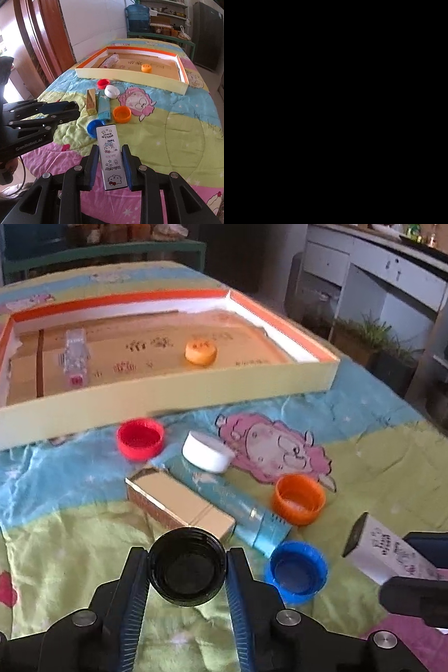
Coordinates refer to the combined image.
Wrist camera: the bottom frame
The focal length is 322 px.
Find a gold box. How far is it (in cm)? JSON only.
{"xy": [177, 505], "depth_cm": 16.1}
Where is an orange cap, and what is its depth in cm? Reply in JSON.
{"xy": [201, 352], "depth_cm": 28.3}
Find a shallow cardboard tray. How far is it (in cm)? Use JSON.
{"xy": [143, 401], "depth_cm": 21.9}
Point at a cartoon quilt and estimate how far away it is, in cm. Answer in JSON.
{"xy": [71, 585], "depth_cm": 14.1}
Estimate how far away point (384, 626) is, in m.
0.13
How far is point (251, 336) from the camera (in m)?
0.34
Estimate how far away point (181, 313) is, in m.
0.39
